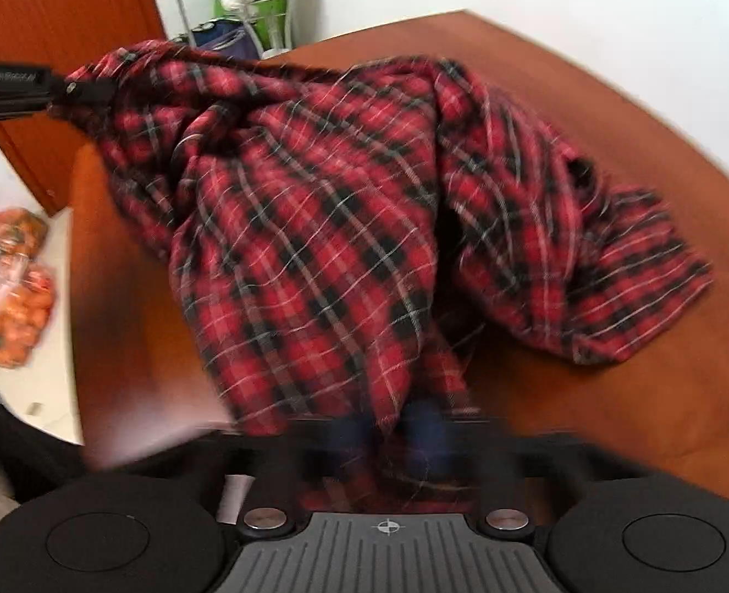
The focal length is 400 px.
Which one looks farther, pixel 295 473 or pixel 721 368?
pixel 721 368

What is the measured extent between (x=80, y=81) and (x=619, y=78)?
0.586 meters

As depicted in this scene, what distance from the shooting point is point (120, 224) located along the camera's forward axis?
362 millimetres

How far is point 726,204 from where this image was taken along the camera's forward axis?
0.944 ft

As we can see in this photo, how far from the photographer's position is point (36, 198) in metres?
1.481

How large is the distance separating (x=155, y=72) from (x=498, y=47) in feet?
1.477

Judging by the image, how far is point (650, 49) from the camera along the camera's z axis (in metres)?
0.341

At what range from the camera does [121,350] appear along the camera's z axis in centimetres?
27.4

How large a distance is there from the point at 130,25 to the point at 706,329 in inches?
74.50

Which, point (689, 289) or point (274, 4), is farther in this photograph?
point (274, 4)

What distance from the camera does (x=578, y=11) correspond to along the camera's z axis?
1.301ft

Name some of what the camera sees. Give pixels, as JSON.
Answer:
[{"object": "orange-brown door", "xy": [46, 29]}]

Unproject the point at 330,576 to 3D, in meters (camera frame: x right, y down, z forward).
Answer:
(-0.005, 0.035, 0.043)

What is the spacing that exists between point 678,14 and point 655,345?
386mm

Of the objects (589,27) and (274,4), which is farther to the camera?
(274,4)

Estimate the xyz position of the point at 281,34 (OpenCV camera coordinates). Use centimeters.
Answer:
(-30.1, -91.7, 122.5)

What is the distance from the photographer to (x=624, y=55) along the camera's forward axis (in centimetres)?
37.9

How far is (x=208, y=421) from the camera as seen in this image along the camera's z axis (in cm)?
23.5
